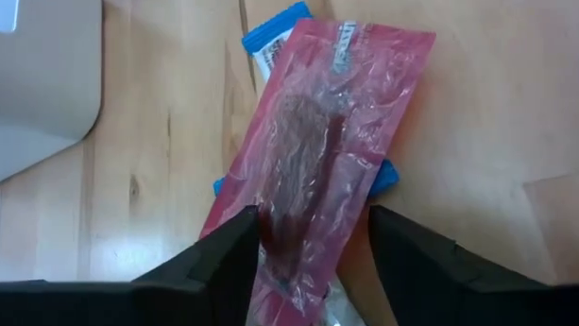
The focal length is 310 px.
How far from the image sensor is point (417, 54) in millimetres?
100

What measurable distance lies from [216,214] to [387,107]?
77mm

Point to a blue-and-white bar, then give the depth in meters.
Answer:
(270, 40), 0.138 meters

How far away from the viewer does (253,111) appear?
14.5cm

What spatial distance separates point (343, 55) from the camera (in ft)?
0.370

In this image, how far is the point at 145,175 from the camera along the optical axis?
0.167 meters

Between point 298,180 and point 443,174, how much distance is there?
5.0cm

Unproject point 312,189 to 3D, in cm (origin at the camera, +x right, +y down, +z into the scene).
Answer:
(0.8, 0.9, 10.7)

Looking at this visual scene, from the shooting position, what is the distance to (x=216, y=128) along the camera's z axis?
15.2 centimetres

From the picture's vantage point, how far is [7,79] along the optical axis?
6.10 inches

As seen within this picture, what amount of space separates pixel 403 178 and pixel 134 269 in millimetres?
138

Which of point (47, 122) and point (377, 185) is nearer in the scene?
point (377, 185)

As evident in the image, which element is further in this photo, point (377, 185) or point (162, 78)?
point (162, 78)

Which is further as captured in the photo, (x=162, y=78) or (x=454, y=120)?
(x=162, y=78)

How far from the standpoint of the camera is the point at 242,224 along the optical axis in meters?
0.088

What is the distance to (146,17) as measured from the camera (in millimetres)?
199

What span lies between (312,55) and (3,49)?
0.525ft

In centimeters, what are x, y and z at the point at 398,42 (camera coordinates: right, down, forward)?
(3.7, -4.0, 10.3)

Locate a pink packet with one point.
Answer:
(313, 154)
